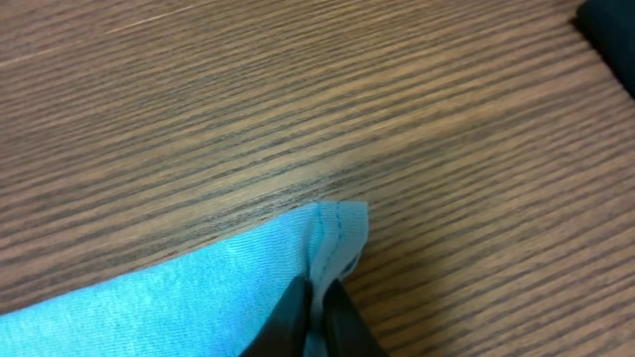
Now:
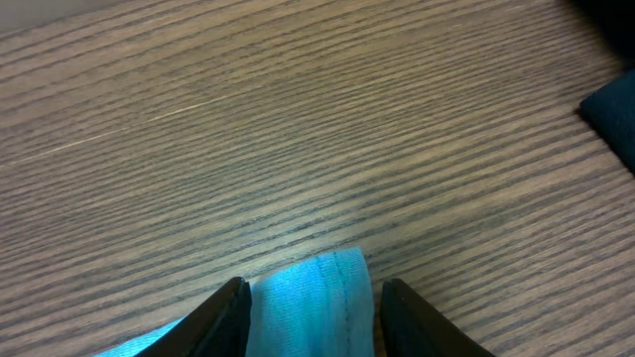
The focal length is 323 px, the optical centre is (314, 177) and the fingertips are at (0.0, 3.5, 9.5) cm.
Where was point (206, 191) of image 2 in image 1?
[174, 108]
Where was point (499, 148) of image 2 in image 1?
[488, 60]
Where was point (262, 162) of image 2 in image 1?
[234, 76]
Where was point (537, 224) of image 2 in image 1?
[522, 136]
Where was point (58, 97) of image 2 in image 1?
out of view
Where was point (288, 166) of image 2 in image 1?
[262, 80]
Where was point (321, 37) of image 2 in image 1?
out of view
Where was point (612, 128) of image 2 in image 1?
[610, 34]
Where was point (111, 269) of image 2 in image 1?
[75, 189]
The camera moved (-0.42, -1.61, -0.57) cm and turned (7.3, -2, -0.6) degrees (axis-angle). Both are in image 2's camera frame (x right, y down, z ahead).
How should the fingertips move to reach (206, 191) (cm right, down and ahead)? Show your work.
Match in image 1: (174, 108)
Lens distortion: small
Without the rotation = (174, 108) rotated by (-7.3, 2, 0.6) degrees = (190, 149)
Parallax in y = 149 - 191 = -42 px
Pixels from centre = 149 - 177 = -28 px
Depth = (focal length × move down - pixels from centre × move ahead) / parallax = (323 × (-1.61) - (-28) × (-0.57)) / (-42) = (-520.03 - 15.96) / (-42) = -535.99 / (-42) = 12.8 cm
Right of the camera = (x - centre x) × depth / focal length = (206 - 314) × 12.8 / 323 = -4.3 cm
Down from the camera = (y - centre y) × depth / focal length = (191 - 177) × 12.8 / 323 = 0.6 cm
Offset = (right, down, depth) - fingertips = (-4.3, 0.6, 12.8) - (0.0, 3.5, 9.5) = (-4.3, -2.9, 3.3) cm
Between the fingers? no
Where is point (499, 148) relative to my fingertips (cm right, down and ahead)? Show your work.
Match in image 1: (488, 60)
Lens distortion: small
Without the rotation = (488, 60) rotated by (-7.3, 2, 0.6) degrees = (497, 105)
Parallax in y = 105 - 148 = -43 px
Pixels from centre = 105 - 177 = -72 px
Depth = (focal length × move down - pixels from centre × move ahead) / parallax = (323 × (-1.61) - (-72) × (-0.57)) / (-43) = (-520.03 - 41.04) / (-43) = -561.07 / (-43) = 13.0 cm
Right of the camera = (x - centre x) × depth / focal length = (499 - 314) × 13.0 / 323 = 7.4 cm
Down from the camera = (y - centre y) × depth / focal length = (148 - 177) × 13.0 / 323 = -1.2 cm
Offset = (right, down, depth) - fingertips = (7.4, -1.2, 13.0) - (0.0, 3.5, 9.5) = (7.4, -4.7, 3.5) cm
Between the fingers? no
